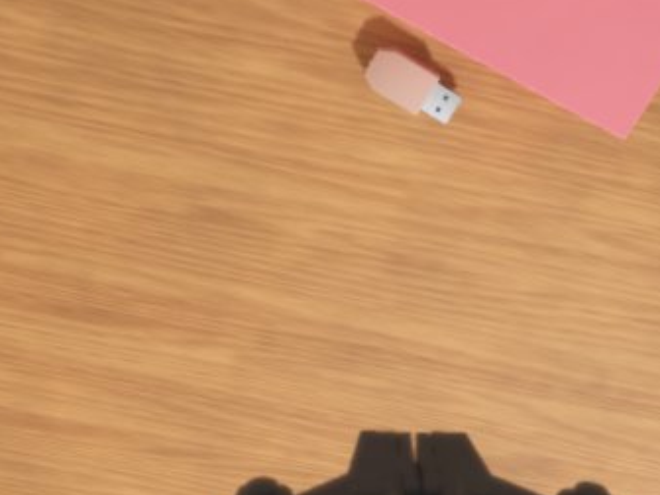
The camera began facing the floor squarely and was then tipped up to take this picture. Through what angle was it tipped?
Roughly 23 degrees.

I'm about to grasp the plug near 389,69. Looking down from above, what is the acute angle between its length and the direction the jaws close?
Roughly 30 degrees.

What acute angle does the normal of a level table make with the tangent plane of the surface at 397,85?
Roughly 90 degrees.

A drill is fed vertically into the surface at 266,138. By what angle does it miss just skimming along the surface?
Roughly 90 degrees.

